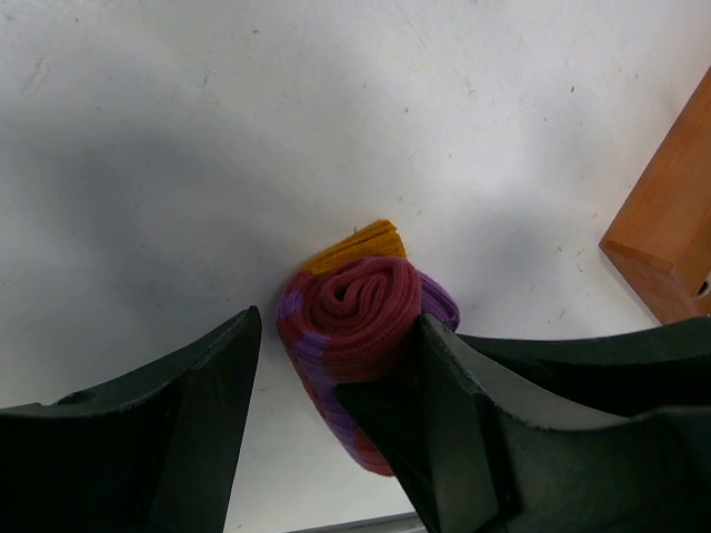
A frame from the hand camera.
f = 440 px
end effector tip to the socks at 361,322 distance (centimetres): 0.9
